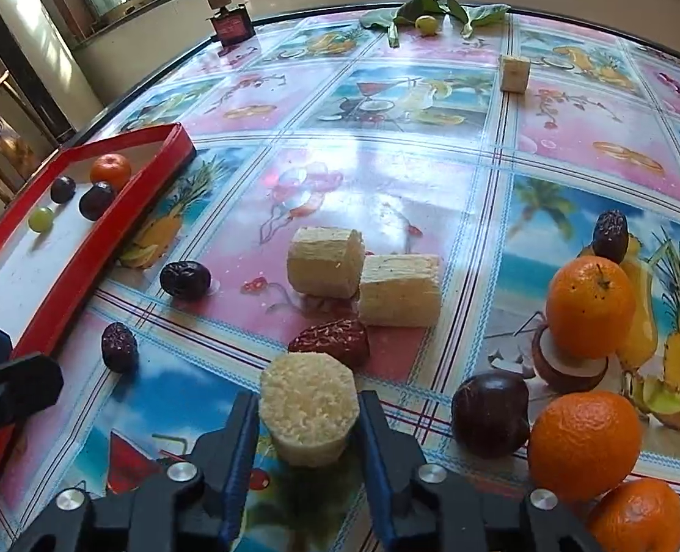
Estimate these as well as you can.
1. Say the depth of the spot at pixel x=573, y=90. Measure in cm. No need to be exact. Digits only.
23
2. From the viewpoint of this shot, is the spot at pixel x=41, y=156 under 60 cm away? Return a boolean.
false
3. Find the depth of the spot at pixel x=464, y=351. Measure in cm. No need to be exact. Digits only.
13
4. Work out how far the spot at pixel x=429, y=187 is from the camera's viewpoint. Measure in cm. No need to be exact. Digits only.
19
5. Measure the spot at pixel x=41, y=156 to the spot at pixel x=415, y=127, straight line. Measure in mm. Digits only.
1834
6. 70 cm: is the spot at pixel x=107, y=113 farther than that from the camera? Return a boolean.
false
